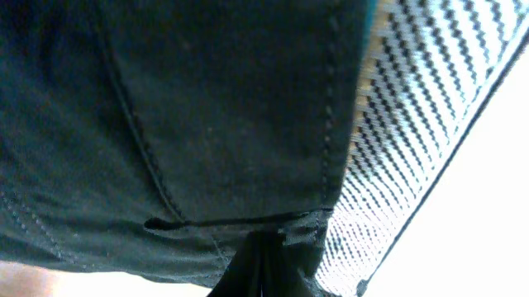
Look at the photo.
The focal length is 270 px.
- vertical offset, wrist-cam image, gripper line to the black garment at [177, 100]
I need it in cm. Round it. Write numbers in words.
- up by five centimetres
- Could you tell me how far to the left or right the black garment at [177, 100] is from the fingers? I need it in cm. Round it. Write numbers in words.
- left by two centimetres
